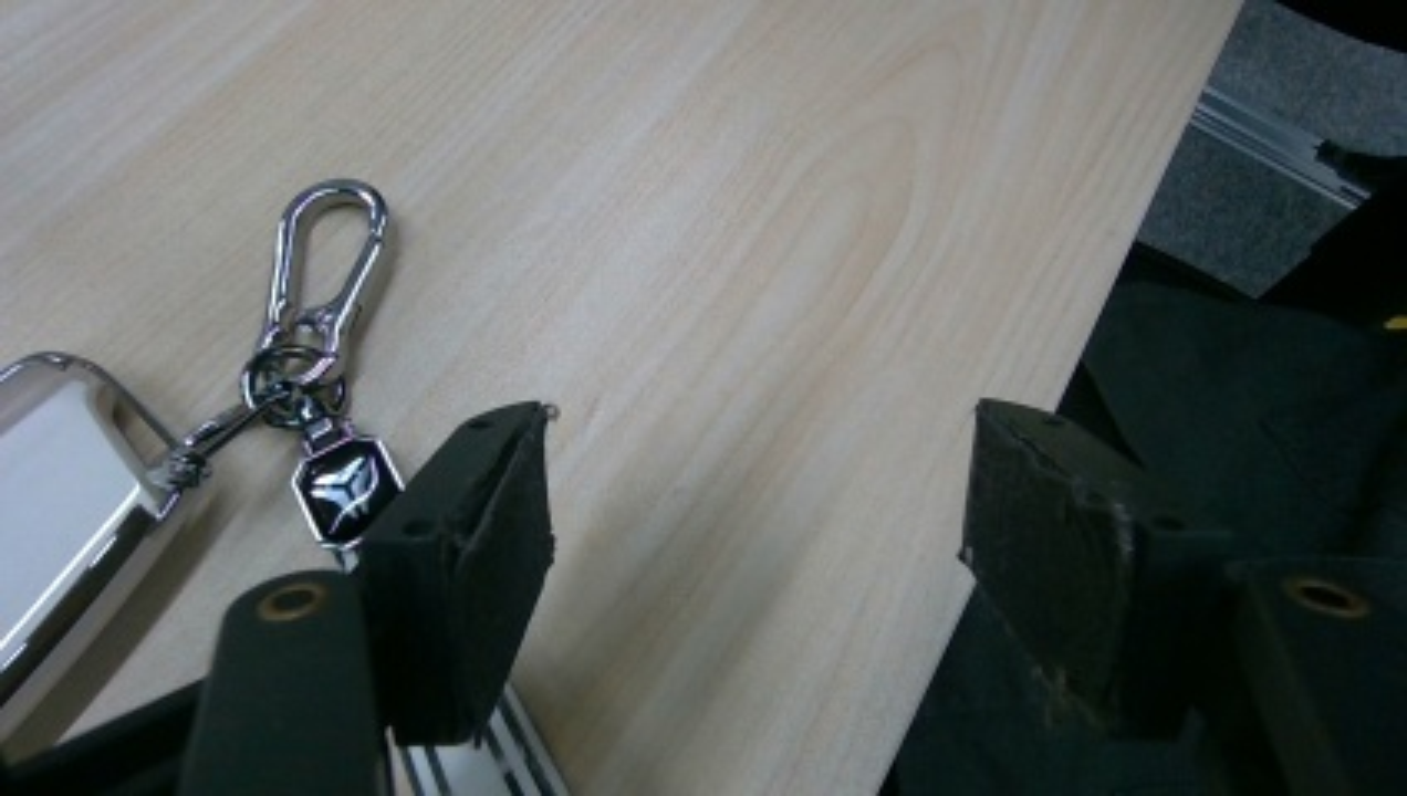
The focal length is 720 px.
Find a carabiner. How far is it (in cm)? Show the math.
Pixel: (323, 323)
Edges: (272, 266), (364, 295)
Size in pixels = √((364 − 272)² + (295 − 266)²) = 96 px
Actual size ≈ 1.9 cm
Depth = focal length × actual size ÷ size in pixels = 720 × 1.9 ÷ 96 = 14.2 cm
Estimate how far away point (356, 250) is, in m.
0.14
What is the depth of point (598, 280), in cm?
15.0
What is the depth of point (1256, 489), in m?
0.27
